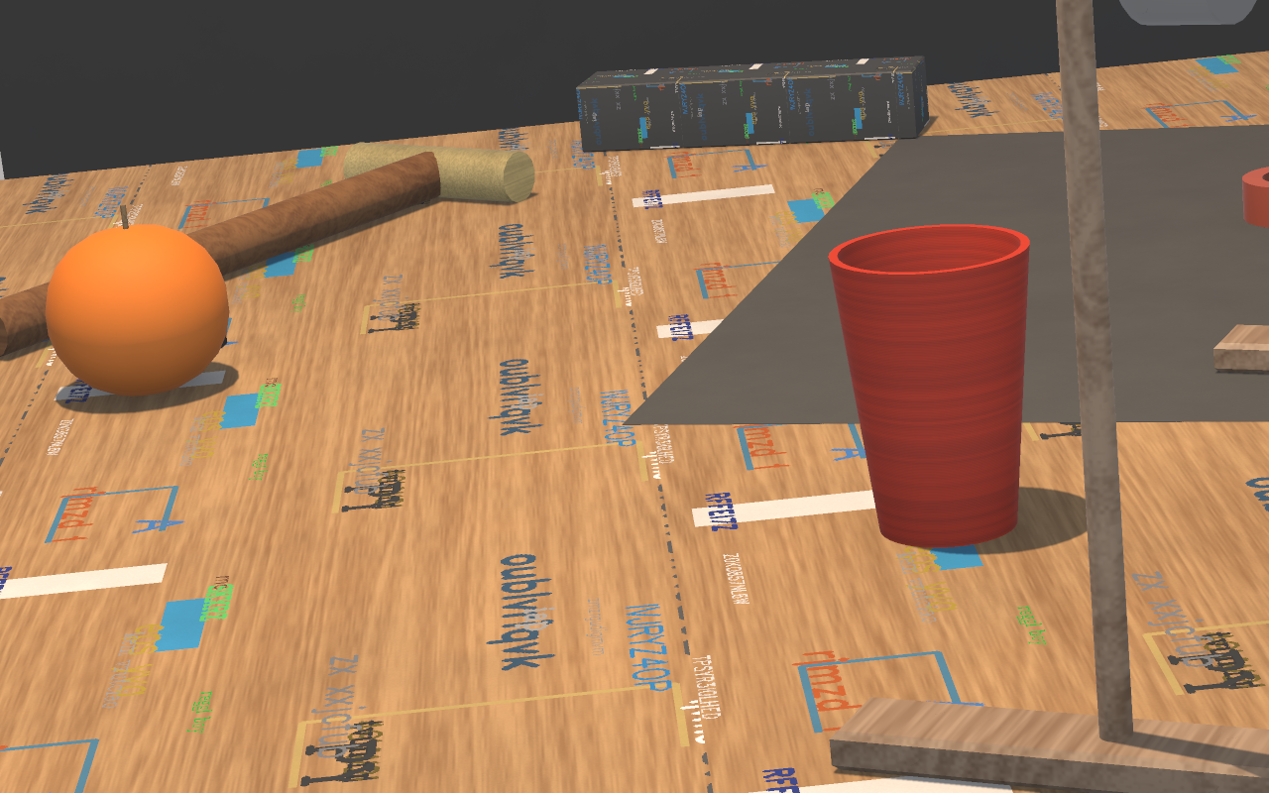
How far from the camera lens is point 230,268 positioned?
157.7cm

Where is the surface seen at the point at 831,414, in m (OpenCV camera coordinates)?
(0.077, 0.007, 1.258)

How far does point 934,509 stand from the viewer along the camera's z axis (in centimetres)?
109.0

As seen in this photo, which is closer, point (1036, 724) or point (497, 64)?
point (1036, 724)

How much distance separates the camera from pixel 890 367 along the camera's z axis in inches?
42.35

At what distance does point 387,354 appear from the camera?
1.412 meters

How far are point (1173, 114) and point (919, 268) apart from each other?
65.6 cm

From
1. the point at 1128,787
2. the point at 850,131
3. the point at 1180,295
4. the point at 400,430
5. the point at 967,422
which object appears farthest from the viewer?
the point at 850,131

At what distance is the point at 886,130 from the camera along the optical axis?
1744 millimetres

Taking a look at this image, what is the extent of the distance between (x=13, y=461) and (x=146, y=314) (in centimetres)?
8.6

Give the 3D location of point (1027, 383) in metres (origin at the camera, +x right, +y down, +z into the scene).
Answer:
(0.155, -0.005, 1.274)

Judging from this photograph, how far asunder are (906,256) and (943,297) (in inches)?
2.47

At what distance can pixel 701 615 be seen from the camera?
1054 millimetres

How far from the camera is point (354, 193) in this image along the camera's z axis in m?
1.646

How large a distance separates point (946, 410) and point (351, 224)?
63.0 cm

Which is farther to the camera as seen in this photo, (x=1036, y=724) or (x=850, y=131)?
(x=850, y=131)

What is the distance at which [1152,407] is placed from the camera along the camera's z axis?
1.227 meters

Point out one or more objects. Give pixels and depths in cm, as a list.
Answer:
- cup (938, 376): 107.1 cm
- box (753, 104): 175.9 cm
